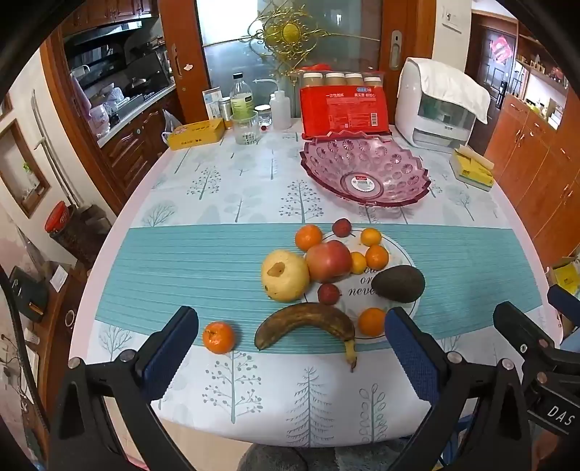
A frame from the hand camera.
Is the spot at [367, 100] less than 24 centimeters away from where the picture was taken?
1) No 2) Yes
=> 1
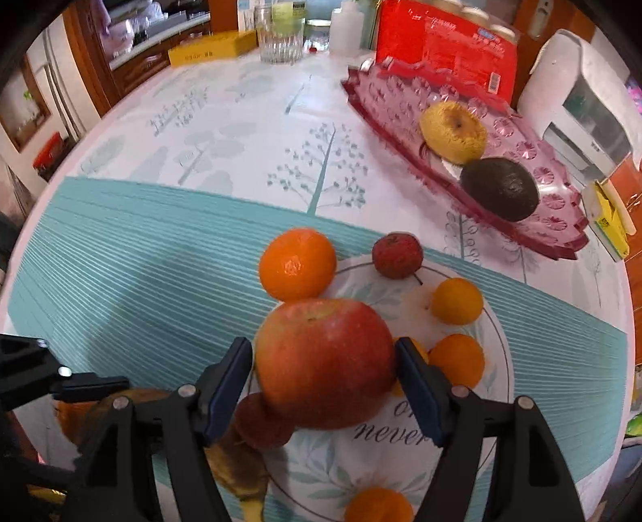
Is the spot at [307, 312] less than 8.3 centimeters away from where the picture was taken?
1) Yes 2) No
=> 2
